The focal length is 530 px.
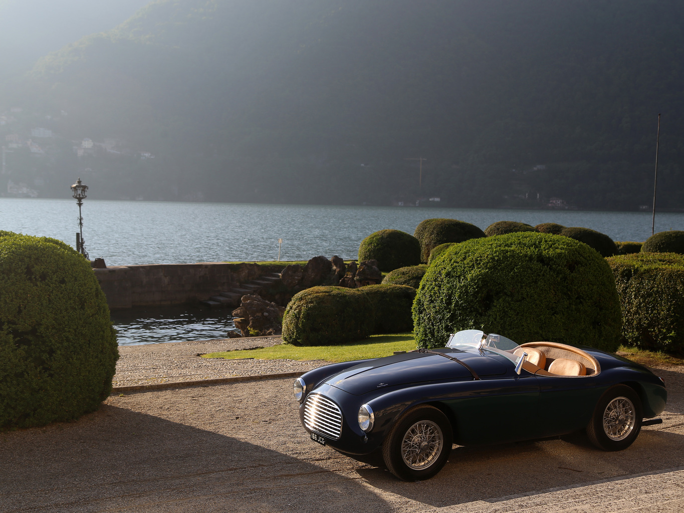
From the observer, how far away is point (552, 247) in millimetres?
8200

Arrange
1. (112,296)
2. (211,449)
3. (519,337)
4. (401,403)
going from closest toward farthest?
(401,403), (211,449), (519,337), (112,296)

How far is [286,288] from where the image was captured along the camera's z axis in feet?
89.2

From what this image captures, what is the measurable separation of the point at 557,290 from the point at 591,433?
284 cm

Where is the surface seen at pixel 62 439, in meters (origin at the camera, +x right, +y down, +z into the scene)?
(-3.04, 1.99, 5.75)

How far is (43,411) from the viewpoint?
5.89 metres

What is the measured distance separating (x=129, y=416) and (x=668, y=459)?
615 cm

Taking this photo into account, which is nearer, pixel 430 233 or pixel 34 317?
pixel 34 317

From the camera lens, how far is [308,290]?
1387 centimetres

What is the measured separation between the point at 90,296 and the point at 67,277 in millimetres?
336

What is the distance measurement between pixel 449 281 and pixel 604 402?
318 cm

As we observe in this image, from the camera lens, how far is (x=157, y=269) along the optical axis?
1062 inches

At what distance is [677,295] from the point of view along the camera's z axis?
9.44 metres

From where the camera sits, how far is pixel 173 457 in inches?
210

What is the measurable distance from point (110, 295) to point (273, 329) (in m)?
11.6

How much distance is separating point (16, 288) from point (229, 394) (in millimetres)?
3273

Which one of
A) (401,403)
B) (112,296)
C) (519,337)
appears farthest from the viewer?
(112,296)

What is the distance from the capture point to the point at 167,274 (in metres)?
27.3

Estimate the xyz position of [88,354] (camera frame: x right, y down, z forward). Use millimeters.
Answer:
(-2917, 1130, 6101)

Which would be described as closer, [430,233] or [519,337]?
[519,337]

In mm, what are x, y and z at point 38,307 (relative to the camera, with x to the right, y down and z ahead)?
(-3269, 554, 5715)

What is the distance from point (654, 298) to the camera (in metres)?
9.76

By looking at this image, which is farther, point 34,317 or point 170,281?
point 170,281
